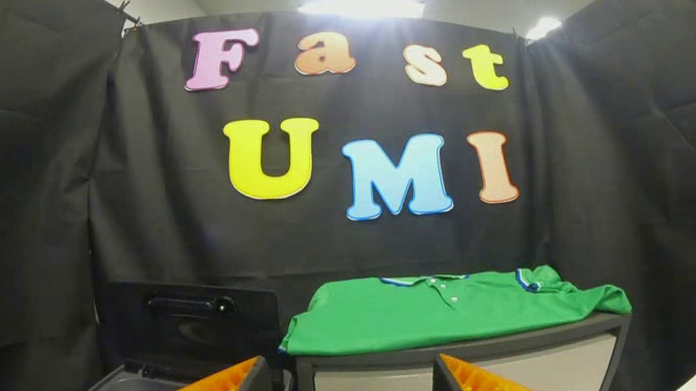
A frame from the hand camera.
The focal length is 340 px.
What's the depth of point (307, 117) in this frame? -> It's 118.4 cm away.
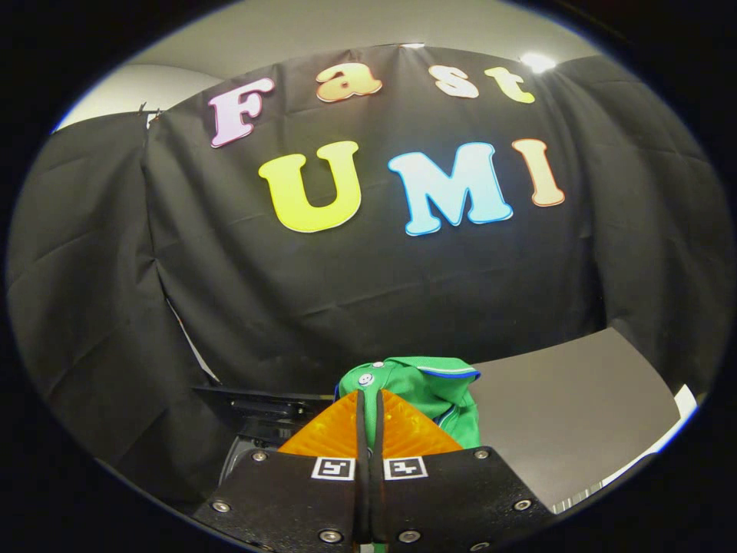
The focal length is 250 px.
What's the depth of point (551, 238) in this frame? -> It's 70.8 cm away.
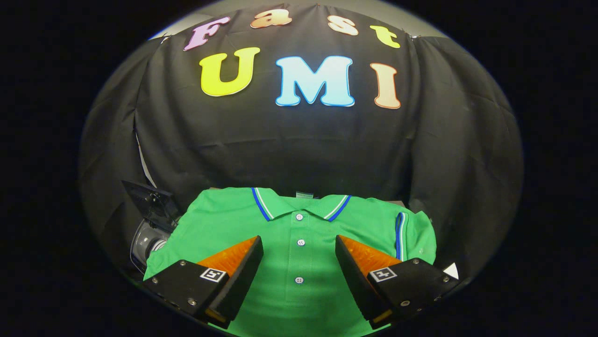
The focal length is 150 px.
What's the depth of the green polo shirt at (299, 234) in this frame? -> It's 18.4 cm away.
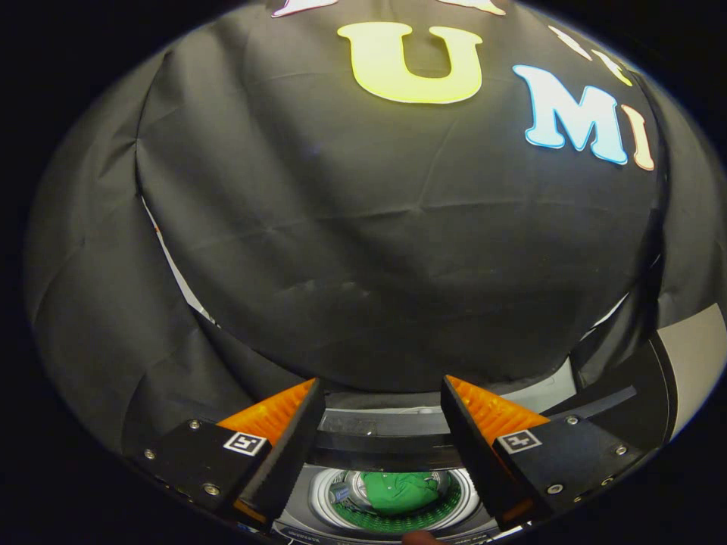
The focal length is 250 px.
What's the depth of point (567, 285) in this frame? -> It's 59.2 cm away.
